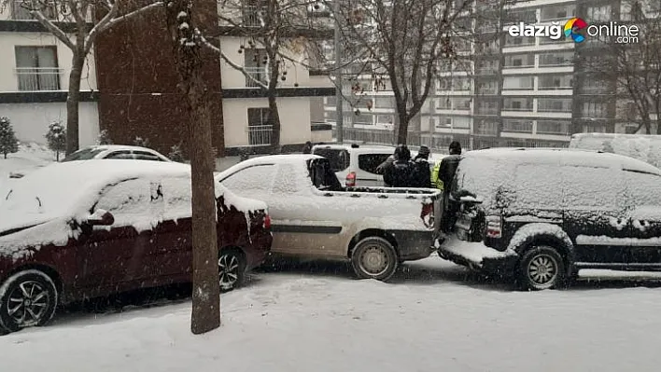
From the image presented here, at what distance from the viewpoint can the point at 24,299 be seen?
557 centimetres

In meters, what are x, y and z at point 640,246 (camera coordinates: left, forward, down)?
(-4.08, 7.41, 0.80)

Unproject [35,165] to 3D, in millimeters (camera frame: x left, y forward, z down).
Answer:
(10940, 20875, -760)

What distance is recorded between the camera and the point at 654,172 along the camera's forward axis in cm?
764

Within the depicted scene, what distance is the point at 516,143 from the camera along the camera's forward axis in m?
51.6

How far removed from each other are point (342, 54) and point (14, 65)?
1518 cm

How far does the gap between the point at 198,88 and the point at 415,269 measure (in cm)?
521

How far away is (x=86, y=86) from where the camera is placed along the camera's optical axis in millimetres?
26078

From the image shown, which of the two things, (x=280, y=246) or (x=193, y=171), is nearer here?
(x=193, y=171)

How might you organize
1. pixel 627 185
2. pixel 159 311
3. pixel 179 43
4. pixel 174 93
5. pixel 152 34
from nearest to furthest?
pixel 179 43 → pixel 159 311 → pixel 627 185 → pixel 152 34 → pixel 174 93

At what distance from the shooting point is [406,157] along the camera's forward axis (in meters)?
10.2

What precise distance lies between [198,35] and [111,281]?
301cm

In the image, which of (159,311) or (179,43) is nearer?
(179,43)

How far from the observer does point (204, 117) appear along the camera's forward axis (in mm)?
4594

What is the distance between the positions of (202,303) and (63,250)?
1891 mm

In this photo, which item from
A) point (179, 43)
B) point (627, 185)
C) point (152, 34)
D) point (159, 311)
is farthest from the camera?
point (152, 34)

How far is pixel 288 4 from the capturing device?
25.7ft

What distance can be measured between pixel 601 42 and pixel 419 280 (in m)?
34.9

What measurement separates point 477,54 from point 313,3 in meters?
20.9

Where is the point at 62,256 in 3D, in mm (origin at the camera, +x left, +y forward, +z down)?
(2730, 5734, 722)

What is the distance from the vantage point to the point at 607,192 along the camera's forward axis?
7.43 m

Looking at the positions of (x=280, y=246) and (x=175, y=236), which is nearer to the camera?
(x=175, y=236)

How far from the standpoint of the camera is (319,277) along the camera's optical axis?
798 centimetres
